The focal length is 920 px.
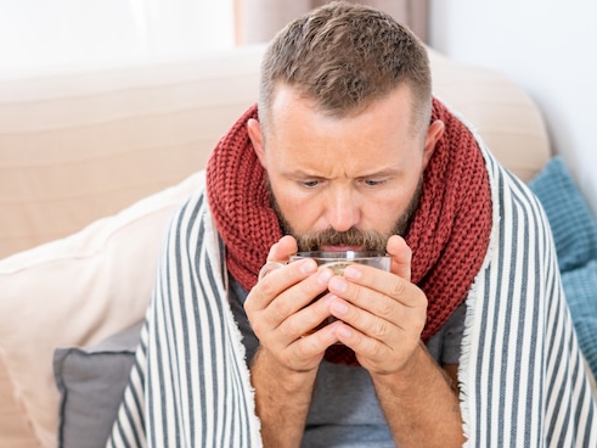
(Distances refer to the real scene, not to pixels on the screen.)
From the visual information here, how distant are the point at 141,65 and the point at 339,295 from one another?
0.89m

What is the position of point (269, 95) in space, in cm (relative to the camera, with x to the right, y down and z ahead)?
(-4, -16, 117)

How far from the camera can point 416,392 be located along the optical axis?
1167 mm

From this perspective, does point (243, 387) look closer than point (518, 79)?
Yes

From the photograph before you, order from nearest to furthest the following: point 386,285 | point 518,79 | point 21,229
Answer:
point 386,285
point 21,229
point 518,79

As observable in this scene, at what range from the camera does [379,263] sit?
41.6 inches

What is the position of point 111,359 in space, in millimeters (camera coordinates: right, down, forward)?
(-286, 207, 1415)

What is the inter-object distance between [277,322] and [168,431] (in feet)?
1.16

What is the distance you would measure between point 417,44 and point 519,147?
614 millimetres

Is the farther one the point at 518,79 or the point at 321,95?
the point at 518,79

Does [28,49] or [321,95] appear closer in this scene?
[321,95]

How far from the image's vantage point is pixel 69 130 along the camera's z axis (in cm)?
165

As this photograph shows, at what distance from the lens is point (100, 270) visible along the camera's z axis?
1474 mm

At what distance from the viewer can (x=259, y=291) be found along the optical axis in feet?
3.53

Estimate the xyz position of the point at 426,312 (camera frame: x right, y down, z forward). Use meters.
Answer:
(0.16, 0.11, 1.16)

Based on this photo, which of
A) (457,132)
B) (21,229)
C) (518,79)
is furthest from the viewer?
(518,79)

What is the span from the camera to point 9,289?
1438mm

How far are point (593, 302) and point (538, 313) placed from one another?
31cm

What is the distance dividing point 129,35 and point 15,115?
706mm

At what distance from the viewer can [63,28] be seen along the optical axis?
224 cm

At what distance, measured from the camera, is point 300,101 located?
1.12 m

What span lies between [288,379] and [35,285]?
0.50m

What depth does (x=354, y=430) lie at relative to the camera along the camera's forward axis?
134cm
